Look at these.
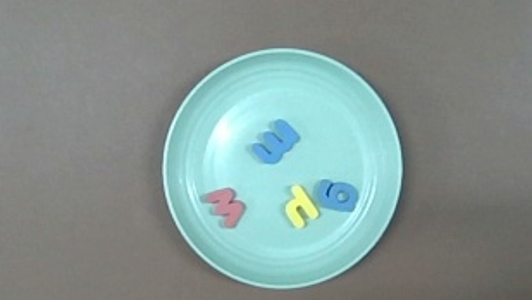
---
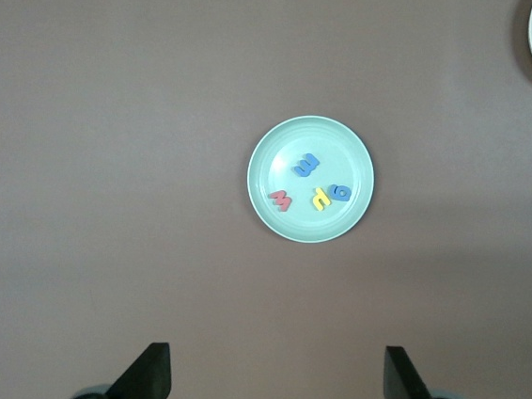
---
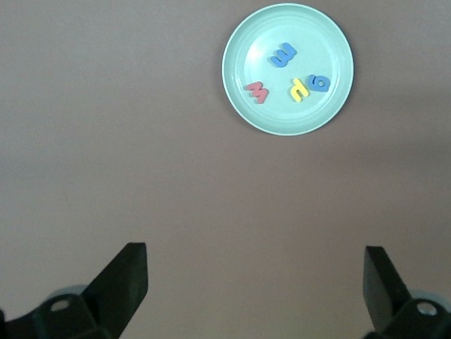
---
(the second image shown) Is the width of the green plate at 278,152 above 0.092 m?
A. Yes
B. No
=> A
